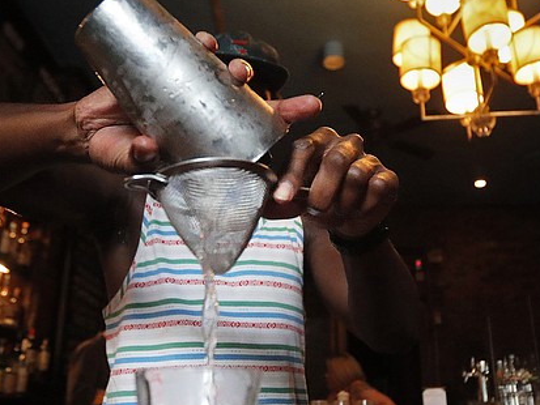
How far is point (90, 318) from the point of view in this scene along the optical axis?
5249 millimetres

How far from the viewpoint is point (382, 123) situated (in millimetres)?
4859

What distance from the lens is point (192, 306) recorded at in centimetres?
102

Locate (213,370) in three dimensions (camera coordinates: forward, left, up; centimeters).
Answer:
(48, 5, -14)

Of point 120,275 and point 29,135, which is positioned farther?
point 120,275

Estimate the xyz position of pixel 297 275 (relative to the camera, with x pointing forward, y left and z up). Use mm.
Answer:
(1104, -51, -136)

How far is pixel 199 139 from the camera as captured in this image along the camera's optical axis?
2.22ft

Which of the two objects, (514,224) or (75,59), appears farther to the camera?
(514,224)

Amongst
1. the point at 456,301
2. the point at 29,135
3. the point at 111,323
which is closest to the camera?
the point at 29,135

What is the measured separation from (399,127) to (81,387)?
282cm

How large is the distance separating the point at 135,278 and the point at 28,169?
0.27 m

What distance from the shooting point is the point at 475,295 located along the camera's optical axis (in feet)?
23.6

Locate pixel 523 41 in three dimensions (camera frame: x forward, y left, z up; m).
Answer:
(2.95, -1.25, 0.79)

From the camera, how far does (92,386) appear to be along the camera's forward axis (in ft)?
11.8

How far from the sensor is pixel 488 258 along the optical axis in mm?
7307

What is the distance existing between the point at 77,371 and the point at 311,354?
285 cm

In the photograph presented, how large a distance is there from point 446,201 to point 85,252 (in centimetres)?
438

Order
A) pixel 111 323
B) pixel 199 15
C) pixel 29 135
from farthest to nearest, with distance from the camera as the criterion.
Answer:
pixel 199 15 → pixel 111 323 → pixel 29 135

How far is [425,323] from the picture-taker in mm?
7077

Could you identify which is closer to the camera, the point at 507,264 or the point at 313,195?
the point at 313,195

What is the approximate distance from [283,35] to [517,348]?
4118 mm

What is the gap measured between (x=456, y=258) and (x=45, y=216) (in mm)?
6760

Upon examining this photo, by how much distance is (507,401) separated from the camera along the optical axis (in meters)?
3.09
